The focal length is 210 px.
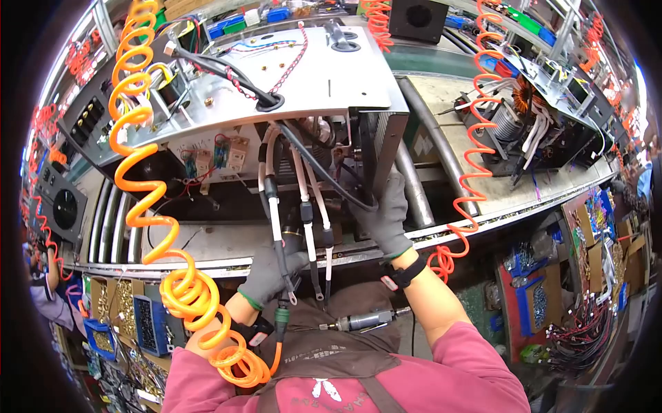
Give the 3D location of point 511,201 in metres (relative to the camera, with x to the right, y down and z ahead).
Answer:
(0.484, -0.013, 0.467)

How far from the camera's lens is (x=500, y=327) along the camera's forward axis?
0.88 metres

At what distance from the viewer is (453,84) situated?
680 mm

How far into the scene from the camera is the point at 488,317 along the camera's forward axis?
947mm

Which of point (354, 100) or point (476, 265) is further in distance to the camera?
point (476, 265)

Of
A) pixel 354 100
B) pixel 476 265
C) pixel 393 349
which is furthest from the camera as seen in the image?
pixel 476 265

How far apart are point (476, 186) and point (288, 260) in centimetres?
50.2

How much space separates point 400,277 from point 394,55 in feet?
2.90

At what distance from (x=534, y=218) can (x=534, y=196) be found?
57.2 centimetres

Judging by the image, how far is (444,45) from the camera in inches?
34.57

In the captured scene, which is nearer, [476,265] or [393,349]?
[393,349]

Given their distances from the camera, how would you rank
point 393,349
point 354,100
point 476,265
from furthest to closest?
1. point 476,265
2. point 393,349
3. point 354,100

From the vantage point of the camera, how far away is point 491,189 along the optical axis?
48.5 centimetres

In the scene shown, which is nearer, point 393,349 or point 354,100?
point 354,100

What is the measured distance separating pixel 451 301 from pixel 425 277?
64 millimetres

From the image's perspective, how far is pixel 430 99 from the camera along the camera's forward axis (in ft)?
2.08

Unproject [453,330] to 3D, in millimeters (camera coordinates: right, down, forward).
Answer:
(161, 182, 239)

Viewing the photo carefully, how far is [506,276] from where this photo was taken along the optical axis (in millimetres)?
805

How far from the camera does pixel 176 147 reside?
0.929 ft

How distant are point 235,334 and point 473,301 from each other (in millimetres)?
1319

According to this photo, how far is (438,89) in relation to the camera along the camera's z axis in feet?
2.16

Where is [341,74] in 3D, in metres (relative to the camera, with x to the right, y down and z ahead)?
(-0.002, -0.145, 0.201)

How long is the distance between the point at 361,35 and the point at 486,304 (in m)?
1.40
